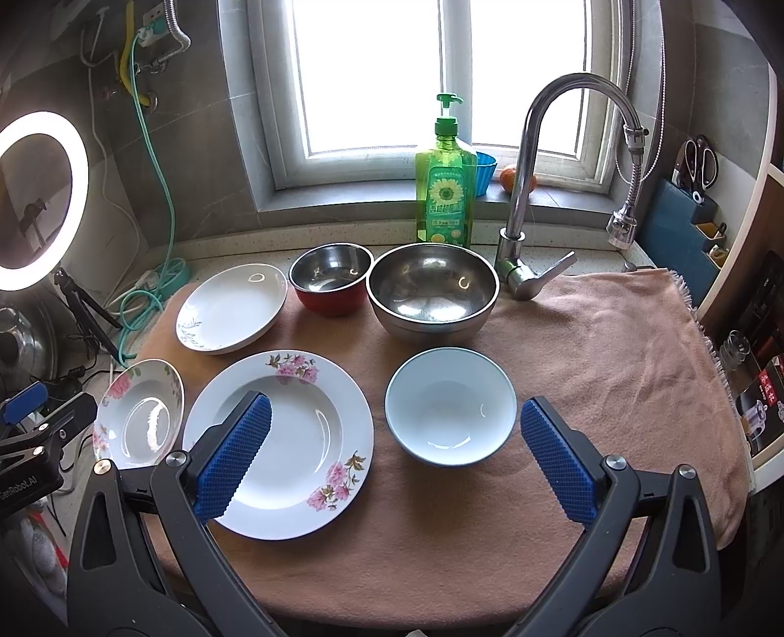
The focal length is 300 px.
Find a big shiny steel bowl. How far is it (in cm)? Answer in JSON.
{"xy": [432, 296], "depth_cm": 35.5}
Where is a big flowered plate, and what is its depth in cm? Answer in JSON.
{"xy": [279, 443], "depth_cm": 25.7}
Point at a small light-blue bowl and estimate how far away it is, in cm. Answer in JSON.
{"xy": [450, 405], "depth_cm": 27.2}
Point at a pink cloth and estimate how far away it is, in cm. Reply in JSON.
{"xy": [602, 352], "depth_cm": 31.6}
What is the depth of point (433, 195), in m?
0.406
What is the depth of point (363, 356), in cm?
33.5
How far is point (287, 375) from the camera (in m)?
0.297
